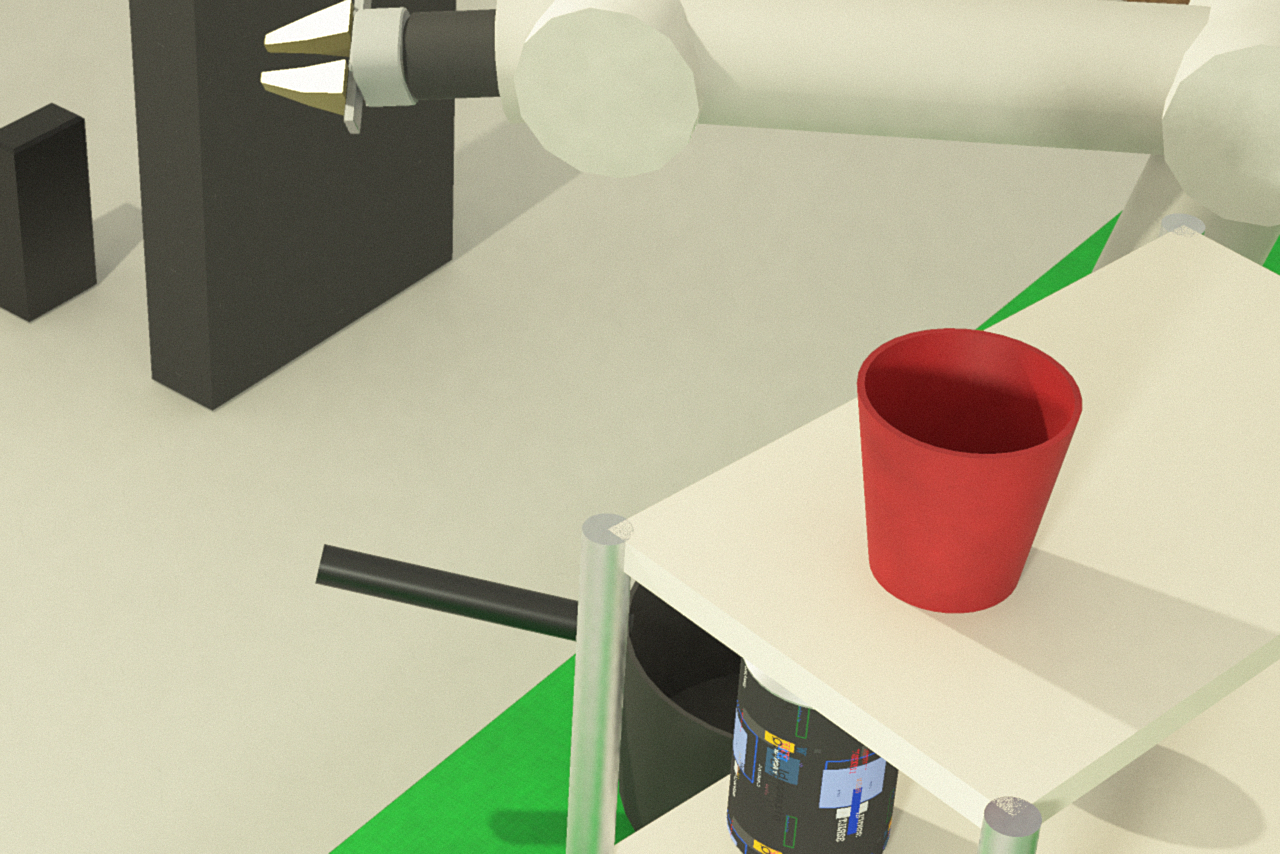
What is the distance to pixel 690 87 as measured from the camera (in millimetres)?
1544

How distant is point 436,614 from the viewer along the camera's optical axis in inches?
105.35

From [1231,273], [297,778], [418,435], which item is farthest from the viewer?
[418,435]

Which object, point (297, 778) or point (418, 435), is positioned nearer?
point (297, 778)

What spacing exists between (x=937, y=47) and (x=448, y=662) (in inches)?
48.59

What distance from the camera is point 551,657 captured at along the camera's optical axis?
8.642 ft

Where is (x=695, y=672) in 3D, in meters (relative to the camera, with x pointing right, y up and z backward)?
(0.032, -0.144, -1.660)

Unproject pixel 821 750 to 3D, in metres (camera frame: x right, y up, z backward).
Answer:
(0.077, -0.138, -1.208)

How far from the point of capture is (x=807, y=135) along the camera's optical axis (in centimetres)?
344.2

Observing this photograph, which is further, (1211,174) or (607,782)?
(1211,174)

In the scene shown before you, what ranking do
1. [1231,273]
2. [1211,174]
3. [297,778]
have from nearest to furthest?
[1231,273], [1211,174], [297,778]

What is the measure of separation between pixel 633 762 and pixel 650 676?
0.291ft

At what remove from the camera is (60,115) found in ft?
9.734

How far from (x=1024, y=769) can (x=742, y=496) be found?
0.188m

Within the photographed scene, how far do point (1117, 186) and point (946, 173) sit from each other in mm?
204

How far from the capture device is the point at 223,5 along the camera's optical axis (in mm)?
2676

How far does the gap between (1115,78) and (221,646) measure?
1363 millimetres

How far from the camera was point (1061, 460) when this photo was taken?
3.572 feet

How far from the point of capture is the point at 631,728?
1537 millimetres

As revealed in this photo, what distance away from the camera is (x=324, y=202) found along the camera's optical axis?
9.614 feet

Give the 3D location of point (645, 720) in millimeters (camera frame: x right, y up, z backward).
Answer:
(3, -156, -1513)

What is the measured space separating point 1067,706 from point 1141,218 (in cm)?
51.3

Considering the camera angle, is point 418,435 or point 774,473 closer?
point 774,473
